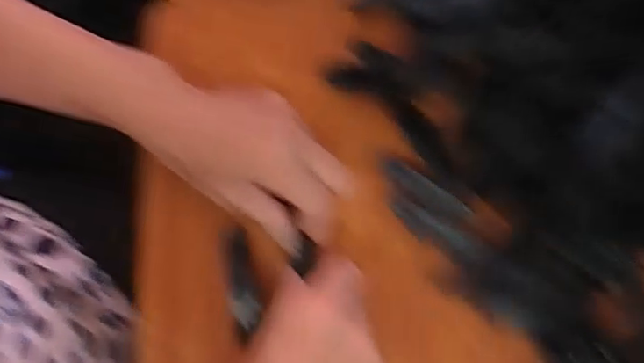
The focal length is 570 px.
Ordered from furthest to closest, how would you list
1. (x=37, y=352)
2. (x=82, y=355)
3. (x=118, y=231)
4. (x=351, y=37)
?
(x=118, y=231), (x=351, y=37), (x=82, y=355), (x=37, y=352)

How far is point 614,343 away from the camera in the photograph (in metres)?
0.38

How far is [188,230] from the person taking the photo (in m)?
0.38

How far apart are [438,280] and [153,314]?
19.1 centimetres

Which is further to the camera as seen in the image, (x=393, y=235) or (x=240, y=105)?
(x=393, y=235)

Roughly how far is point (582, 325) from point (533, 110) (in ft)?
0.47

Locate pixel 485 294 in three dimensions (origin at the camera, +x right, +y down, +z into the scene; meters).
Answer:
(0.108, 0.074, 0.385)

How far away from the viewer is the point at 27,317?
31.7 cm

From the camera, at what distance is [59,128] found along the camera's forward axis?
565 millimetres

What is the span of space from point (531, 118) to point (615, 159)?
5.8 centimetres

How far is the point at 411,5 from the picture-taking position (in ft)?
1.32

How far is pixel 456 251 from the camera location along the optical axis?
0.39m

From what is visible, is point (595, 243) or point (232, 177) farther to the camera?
point (595, 243)

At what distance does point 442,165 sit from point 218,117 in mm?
154

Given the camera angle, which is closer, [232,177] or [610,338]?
[232,177]

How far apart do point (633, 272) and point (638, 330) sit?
0.04 m

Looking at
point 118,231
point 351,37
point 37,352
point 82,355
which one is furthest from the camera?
point 118,231

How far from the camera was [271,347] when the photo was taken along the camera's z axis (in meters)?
0.30

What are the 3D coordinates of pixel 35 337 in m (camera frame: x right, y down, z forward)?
(-0.160, 0.087, 0.314)

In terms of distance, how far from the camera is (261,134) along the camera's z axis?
338 mm

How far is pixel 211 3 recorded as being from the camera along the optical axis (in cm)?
41.1

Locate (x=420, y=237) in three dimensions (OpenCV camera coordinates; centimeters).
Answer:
(6.6, 3.8, 39.1)

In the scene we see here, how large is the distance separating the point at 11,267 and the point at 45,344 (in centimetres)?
5.1
